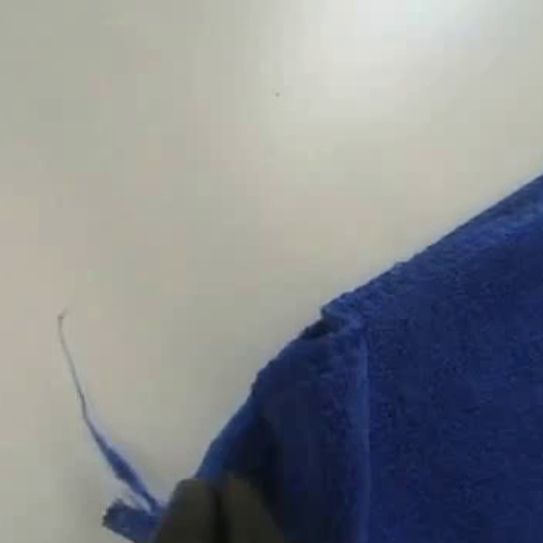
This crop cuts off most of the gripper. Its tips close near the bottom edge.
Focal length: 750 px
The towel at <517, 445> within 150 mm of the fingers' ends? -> yes
